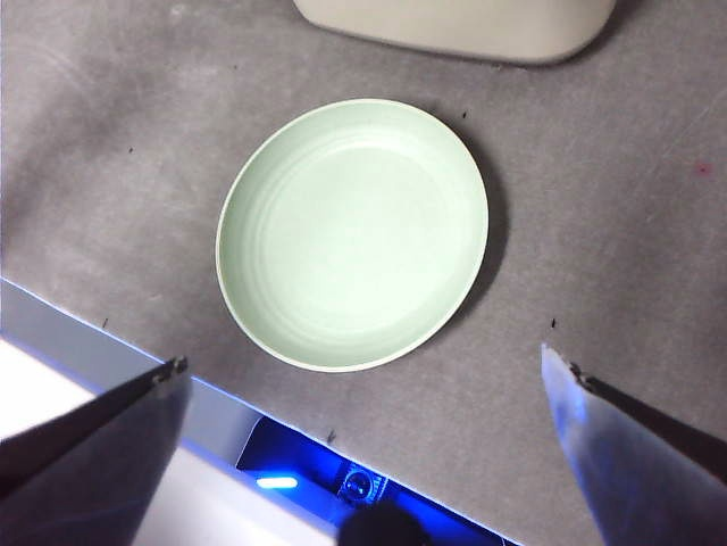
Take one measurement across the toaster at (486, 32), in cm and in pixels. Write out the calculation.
True size ~ 19.4 cm
Opposite edges: (337, 32), (600, 32)
Size in pixels = 600 - 337 = 263 px
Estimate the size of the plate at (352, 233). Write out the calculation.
True size ~ 19.8 cm
Opposite edges: (250, 337), (454, 133)
Size in pixels = sqrt((454 - 250)**2 + (337 - 133)**2) = 288 px
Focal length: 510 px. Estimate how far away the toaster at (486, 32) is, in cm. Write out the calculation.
Depth = focal length * true size / size in pixels = 510 * 19.4 / 263 = 37.6 cm
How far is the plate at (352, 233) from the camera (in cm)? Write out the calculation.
Depth = focal length * true size / size in pixels = 510 * 19.8 / 288 = 35.1 cm
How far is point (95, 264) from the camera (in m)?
0.44
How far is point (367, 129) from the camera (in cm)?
38.4
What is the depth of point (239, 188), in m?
0.39
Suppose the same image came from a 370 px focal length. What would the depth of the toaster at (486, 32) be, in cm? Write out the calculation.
Depth = focal length * true size / size in pixels = 370 * 19.4 / 263 = 27.3 cm
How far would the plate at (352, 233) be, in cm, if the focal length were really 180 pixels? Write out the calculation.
Depth = focal length * true size / size in pixels = 180 * 19.8 / 288 = 12.4 cm
